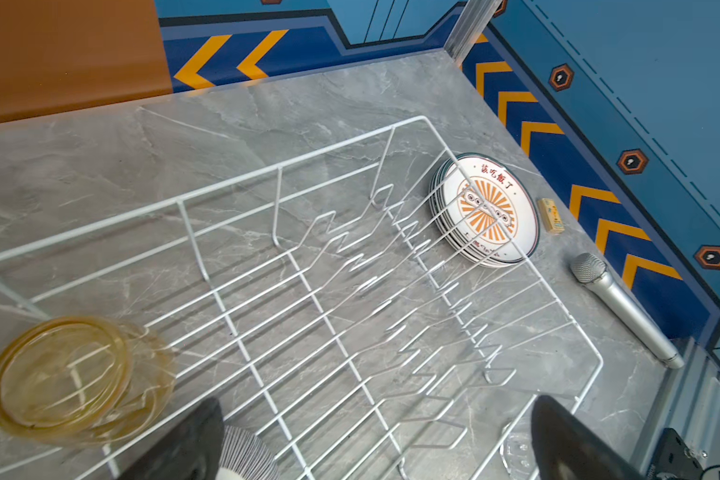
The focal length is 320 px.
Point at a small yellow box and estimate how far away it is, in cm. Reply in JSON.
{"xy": [551, 214], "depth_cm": 57.7}
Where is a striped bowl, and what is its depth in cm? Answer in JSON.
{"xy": [246, 475], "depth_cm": 22.9}
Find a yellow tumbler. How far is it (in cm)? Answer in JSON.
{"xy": [64, 377], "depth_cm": 18.3}
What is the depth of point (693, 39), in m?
0.469
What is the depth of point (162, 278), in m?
0.319
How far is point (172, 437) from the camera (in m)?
0.075
